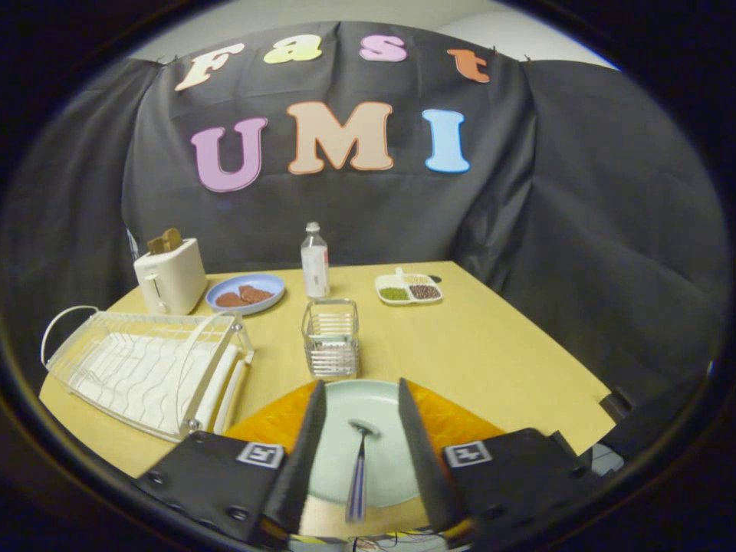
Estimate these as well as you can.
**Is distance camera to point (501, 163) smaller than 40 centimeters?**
No.

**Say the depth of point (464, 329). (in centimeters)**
About 47.2 centimeters.

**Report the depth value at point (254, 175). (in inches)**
About 29.5 inches.

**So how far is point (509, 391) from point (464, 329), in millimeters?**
About 187 millimeters.

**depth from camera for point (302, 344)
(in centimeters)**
About 44.4 centimeters.

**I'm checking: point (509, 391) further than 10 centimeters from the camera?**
Yes.

